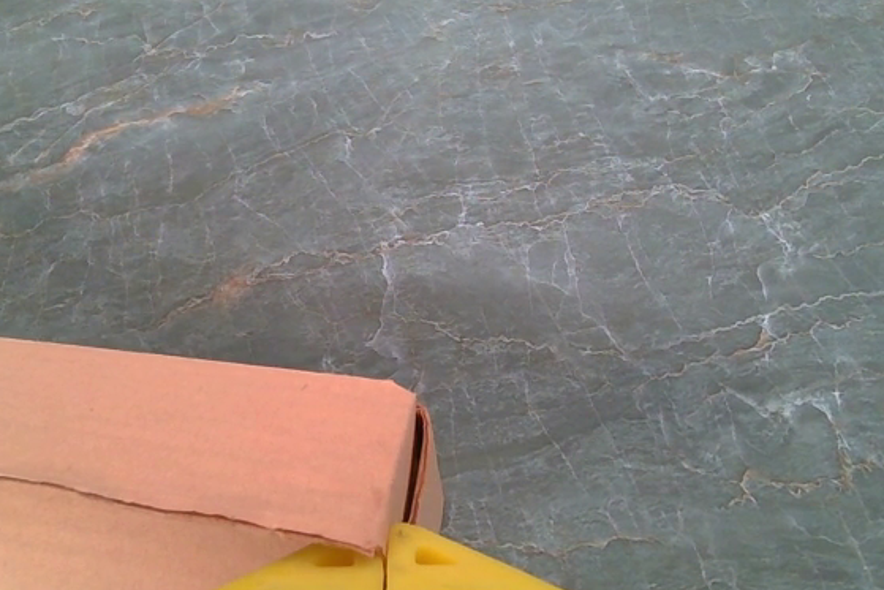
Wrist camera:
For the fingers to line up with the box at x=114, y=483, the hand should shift 0.044m left.
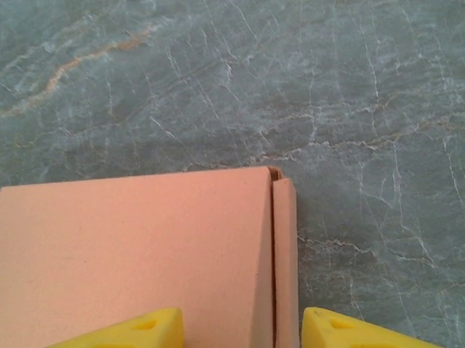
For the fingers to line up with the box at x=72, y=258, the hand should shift 0.068m left.
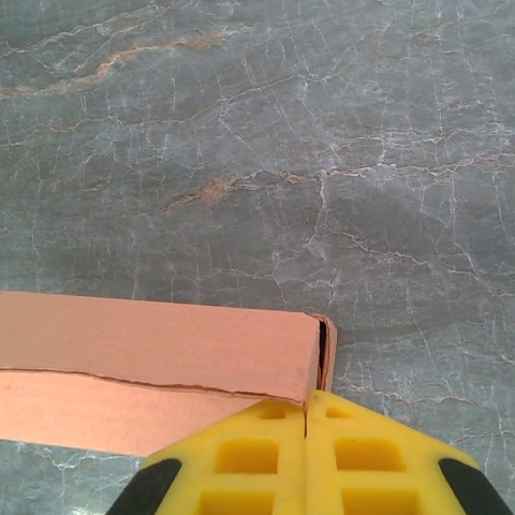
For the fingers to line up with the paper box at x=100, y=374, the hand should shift 0.050m left.
